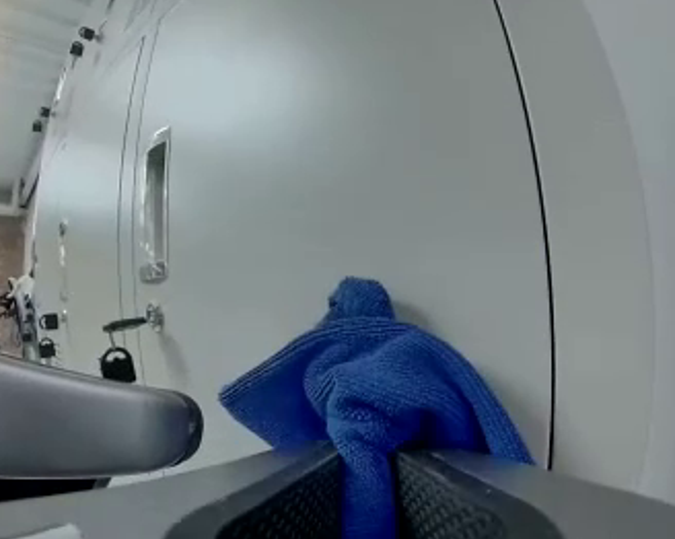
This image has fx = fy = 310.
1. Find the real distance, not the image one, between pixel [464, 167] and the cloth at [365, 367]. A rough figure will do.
74 mm.
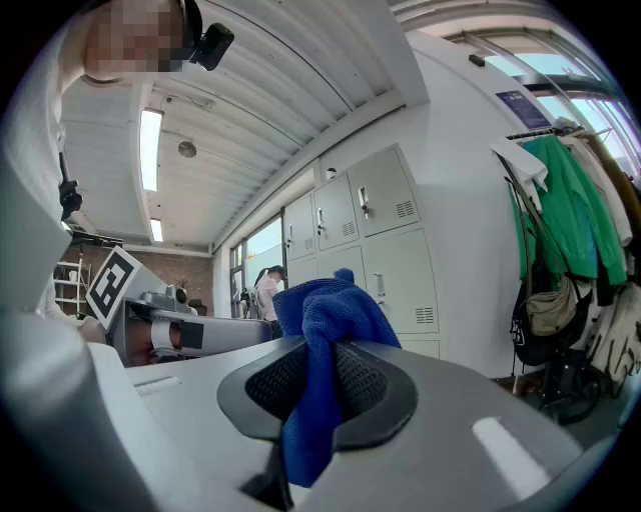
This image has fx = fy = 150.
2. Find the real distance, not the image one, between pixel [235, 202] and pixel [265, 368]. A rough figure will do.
3002 mm.
